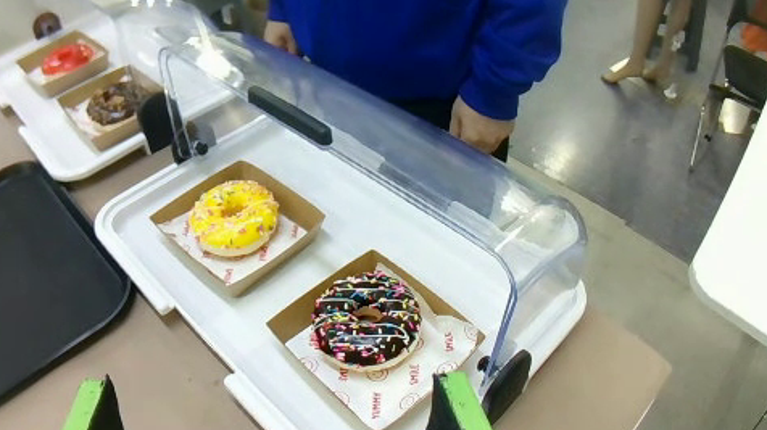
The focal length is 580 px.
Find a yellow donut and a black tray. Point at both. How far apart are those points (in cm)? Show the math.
Yellow donut: pixel (234, 218), depth ≈ 58.5 cm
Black tray: pixel (5, 281), depth ≈ 59.7 cm
Offset across the image ≈ 28.0 cm
Depth offset = 59.7 - 58.5 = 1.2 cm
Straight-line distance = sqrt(offset across the image^2 + depth offset^2) = sqrt(28.0^2 + 1.2^2) = 28.0 cm
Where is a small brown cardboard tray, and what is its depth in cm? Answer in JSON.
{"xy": [295, 208], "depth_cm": 60.2}
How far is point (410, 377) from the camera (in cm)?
46.1
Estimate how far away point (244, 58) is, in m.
0.52
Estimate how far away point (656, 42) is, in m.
2.24
